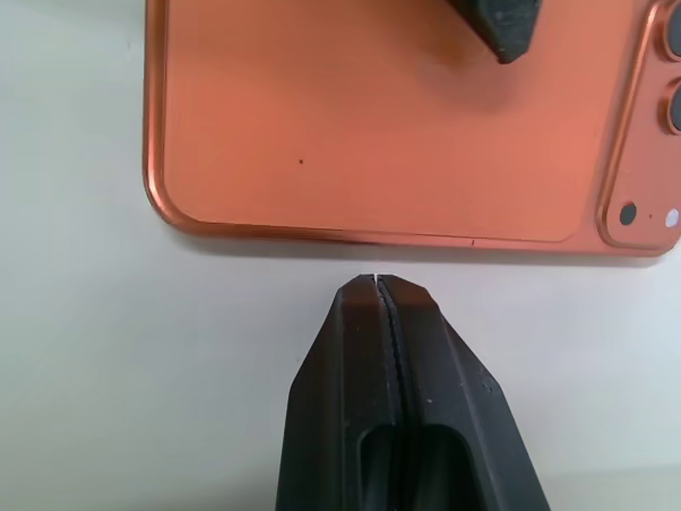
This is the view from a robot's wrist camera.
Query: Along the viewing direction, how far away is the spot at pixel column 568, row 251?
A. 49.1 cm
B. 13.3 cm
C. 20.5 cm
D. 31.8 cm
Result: B
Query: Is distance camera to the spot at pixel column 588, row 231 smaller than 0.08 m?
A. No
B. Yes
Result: A
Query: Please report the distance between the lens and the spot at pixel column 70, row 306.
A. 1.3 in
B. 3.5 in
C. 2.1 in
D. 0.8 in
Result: B
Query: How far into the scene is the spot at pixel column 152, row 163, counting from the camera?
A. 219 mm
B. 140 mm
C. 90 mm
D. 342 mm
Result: C
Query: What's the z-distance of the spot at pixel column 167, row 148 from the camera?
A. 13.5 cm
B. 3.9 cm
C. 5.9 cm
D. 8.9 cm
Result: D
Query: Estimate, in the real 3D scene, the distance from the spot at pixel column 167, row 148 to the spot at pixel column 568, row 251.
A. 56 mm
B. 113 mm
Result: B
